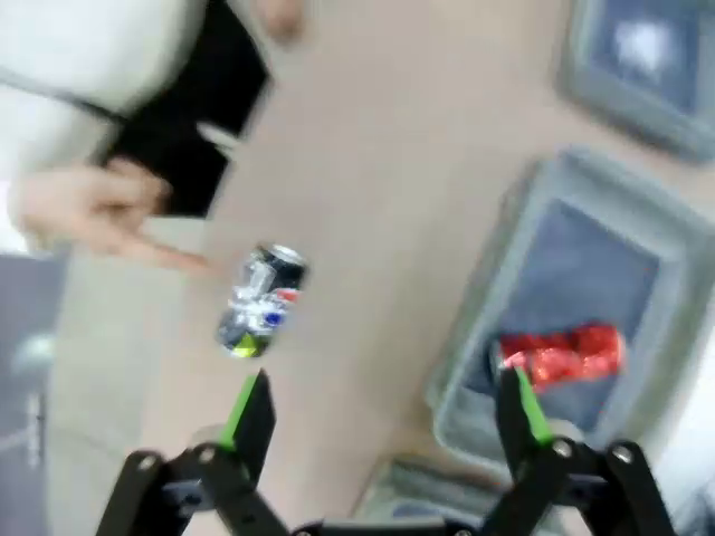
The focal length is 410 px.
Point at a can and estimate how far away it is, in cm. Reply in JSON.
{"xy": [260, 302], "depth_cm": 37.5}
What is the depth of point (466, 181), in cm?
38.4
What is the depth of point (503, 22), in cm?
37.7
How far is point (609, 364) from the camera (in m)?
0.32
